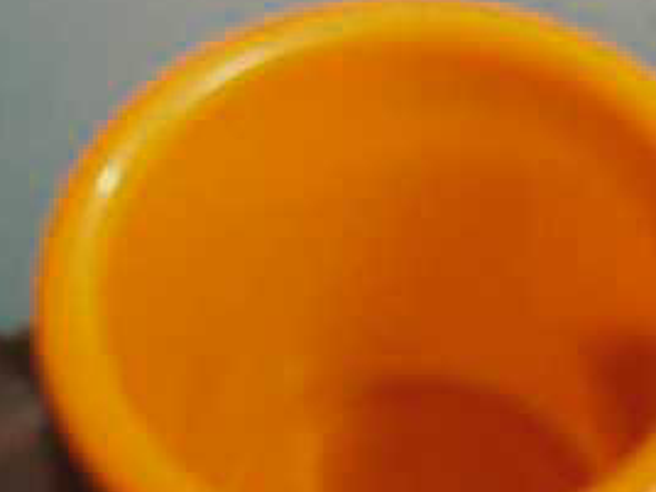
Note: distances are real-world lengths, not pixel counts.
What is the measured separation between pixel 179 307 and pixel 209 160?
1.4 cm

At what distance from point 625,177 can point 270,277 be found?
1.45 inches

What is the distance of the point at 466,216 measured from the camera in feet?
0.485

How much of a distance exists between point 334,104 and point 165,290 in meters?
0.022

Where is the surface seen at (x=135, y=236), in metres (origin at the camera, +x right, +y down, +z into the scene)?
(-0.016, -0.001, 0.129)

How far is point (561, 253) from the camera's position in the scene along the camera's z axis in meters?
0.145

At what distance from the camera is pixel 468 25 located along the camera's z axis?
0.438ft

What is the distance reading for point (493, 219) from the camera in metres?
0.147

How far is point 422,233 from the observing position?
0.151 m

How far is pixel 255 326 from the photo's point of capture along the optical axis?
153 millimetres

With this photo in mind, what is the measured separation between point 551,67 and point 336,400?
0.152ft

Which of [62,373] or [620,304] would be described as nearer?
[62,373]

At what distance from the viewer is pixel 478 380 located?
6.28 inches

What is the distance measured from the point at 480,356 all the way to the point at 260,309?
2.3cm

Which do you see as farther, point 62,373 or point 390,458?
point 390,458

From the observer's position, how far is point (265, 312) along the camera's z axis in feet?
0.503

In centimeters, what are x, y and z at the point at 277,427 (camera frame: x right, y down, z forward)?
(-0.5, 1.9, 15.9)

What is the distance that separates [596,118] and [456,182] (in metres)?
0.018

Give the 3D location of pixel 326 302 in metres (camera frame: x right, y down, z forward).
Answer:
(0.000, 0.006, 0.155)

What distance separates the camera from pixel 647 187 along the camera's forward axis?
0.427 feet
